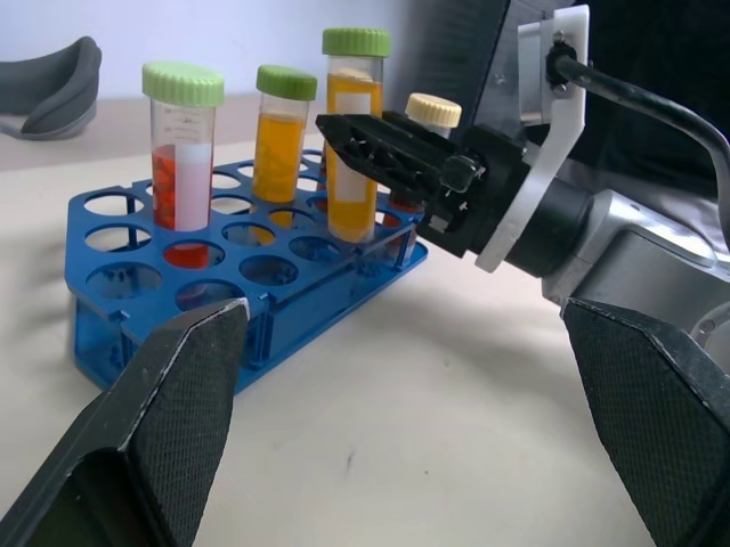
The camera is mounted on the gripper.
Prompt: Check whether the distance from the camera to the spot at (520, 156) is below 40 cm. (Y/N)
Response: Y

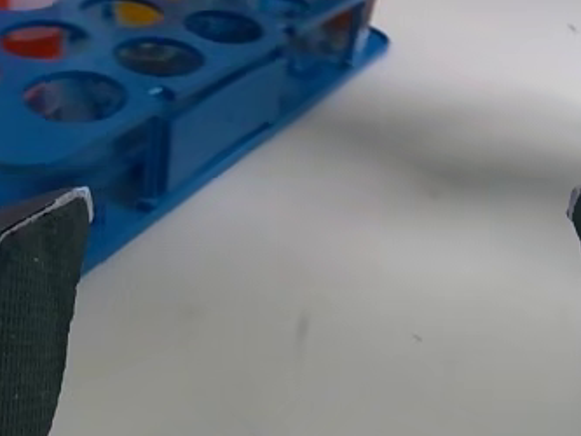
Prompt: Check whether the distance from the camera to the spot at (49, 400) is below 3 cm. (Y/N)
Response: N

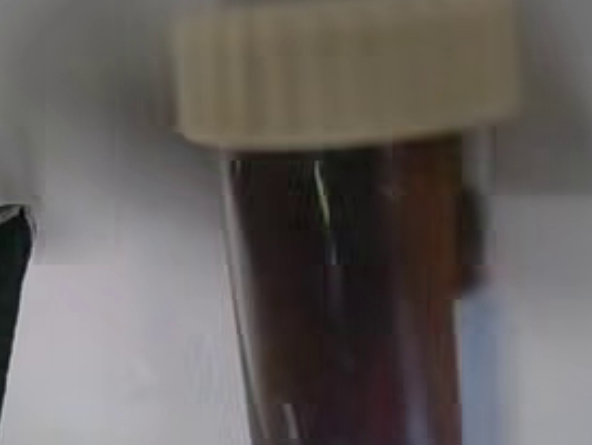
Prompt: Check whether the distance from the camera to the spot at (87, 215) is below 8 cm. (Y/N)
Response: N

